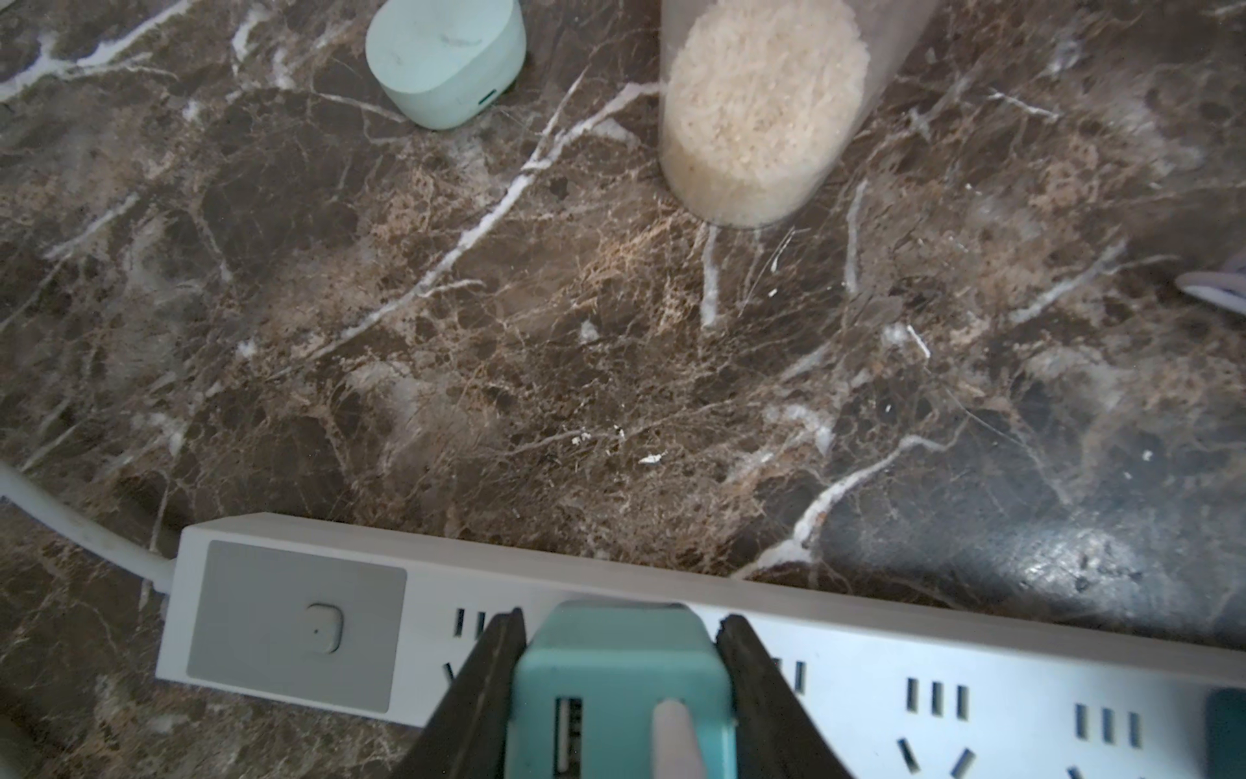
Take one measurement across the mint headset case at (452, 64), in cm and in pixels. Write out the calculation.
Physical size ≈ 5.5 cm
Edges: (368, 64), (522, 64)
Size in the image = 522 - 368 = 154 px
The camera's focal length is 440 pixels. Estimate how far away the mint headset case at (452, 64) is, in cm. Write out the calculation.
Depth = focal length × physical size / size in the image = 440 × 5.5 / 154 = 15.7 cm
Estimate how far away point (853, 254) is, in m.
0.160
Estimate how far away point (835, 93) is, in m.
0.112
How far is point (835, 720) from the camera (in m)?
0.117
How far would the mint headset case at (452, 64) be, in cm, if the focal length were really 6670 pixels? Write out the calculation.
Depth = focal length × physical size / size in the image = 6670 × 5.5 / 154 = 238.2 cm
